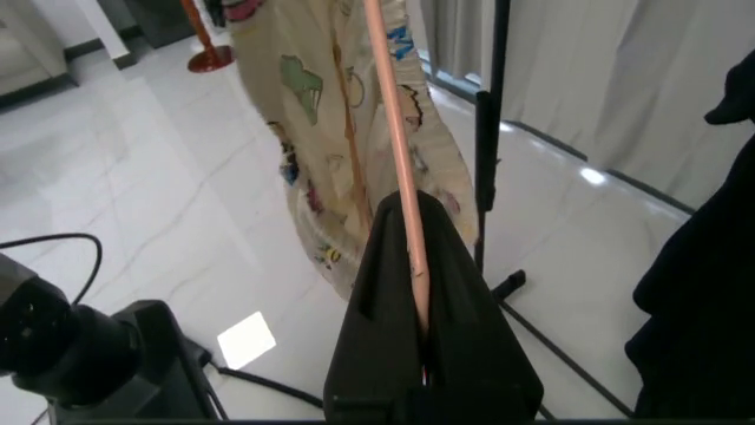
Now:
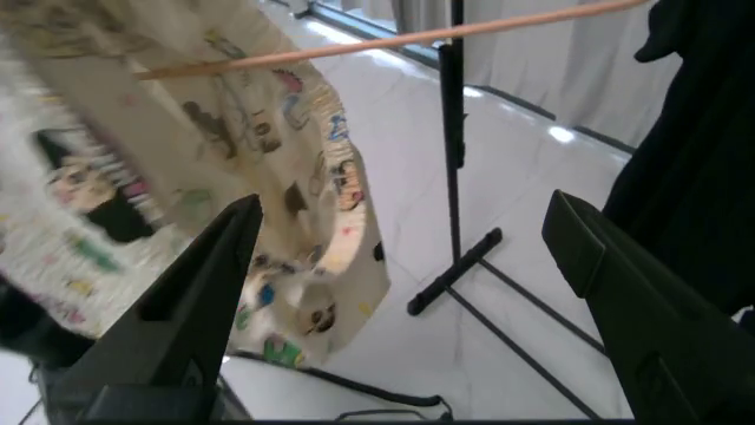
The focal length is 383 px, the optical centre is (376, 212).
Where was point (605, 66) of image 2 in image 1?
[643, 112]
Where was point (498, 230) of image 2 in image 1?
[521, 273]
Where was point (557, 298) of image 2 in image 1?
[581, 350]
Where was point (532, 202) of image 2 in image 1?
[559, 245]
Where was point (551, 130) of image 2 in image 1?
[582, 171]
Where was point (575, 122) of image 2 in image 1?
[607, 165]
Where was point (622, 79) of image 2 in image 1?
[660, 126]
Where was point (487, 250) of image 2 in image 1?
[509, 293]
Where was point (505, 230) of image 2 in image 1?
[529, 273]
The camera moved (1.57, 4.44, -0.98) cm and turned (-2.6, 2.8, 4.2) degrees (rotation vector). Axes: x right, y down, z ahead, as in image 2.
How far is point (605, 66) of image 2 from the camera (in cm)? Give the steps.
Match in image 1: (643, 112)
Lens distortion: small
Corrected for the turn = (643, 112) rotated by (2.6, -2.8, -4.2) degrees = (611, 78)
Shift in y = 78 - 66 = 12 px
Pixels from centre = 78 - 212 = -134 px
Depth = (focal length × move down - pixels from centre × move ahead) / shift = (383 × 4.44 - (-134) × (-0.98)) / 12 = (1700.52 - 131.32) / 12 = 1569.2 / 12 = 130.8 cm
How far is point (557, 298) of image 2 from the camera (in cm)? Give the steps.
Match in image 1: (581, 350)
Lens distortion: small
Corrected for the turn = (581, 350) rotated by (2.6, -2.8, -4.2) degrees = (563, 314)
Shift in y = 314 - 298 = 16 px
Pixels from centre = 314 - 212 = 102 px
Depth = (focal length × move down - pixels from centre × move ahead) / shift = (383 × 4.44 - 102 × (-0.98)) / 16 = (1700.52 - (-99.96)) / 16 = 1800.48 / 16 = 112.5 cm
